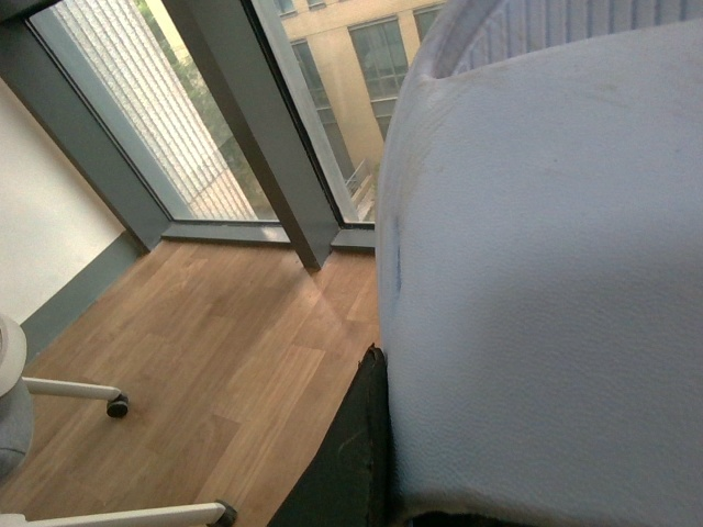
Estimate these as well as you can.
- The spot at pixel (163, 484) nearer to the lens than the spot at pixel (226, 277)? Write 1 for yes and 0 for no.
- 1
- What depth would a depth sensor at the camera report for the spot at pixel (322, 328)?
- The depth is 1.102 m.
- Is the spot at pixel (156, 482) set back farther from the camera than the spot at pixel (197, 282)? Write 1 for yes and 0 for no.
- 0
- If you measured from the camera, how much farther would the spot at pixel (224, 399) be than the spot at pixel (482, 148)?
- Close to 0.949 m.
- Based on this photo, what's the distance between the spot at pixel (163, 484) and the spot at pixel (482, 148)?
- About 1.048 m, straight-line.
